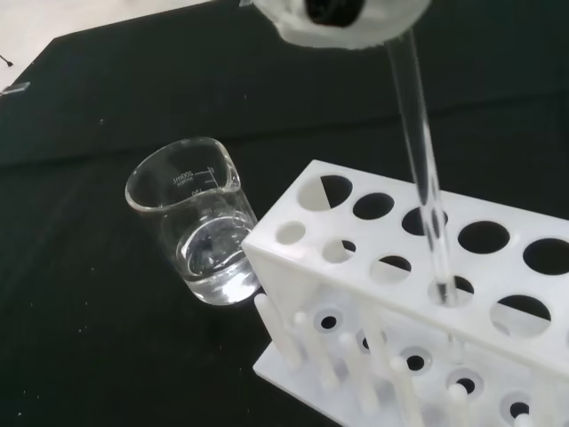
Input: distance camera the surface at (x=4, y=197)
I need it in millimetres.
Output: 572
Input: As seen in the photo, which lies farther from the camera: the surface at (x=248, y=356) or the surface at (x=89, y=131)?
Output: surface at (x=89, y=131)
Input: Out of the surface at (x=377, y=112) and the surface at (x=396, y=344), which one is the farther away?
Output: surface at (x=377, y=112)
